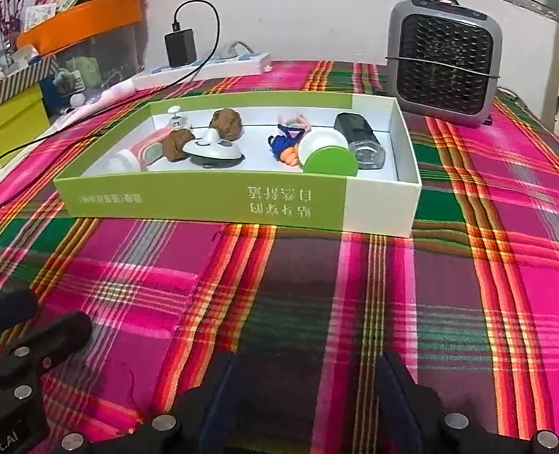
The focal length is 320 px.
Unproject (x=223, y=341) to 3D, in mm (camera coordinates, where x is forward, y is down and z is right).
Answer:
(131, 48, -24)

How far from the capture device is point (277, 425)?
102 millimetres

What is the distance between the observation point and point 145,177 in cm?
17.6

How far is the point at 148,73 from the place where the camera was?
0.51 m

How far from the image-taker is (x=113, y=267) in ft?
0.57

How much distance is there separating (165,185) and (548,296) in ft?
0.74

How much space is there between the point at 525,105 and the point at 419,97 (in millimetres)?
327

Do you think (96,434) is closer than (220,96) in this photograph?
Yes

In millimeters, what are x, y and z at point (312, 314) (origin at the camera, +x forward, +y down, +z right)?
(139, 38, 14)

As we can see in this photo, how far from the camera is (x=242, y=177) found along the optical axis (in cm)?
16.4

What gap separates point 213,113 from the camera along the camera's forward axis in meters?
0.29

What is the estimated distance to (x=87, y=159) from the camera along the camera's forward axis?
0.23 m

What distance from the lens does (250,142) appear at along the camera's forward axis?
0.27 meters

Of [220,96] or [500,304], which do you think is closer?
[500,304]

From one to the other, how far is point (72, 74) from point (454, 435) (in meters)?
0.76

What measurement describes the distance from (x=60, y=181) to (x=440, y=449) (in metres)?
0.25

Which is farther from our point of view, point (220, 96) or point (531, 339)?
point (220, 96)

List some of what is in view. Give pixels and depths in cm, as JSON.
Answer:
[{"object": "white suction hook", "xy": [212, 150], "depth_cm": 22.3}, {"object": "grey fan heater", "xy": [446, 62], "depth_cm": 26.1}]
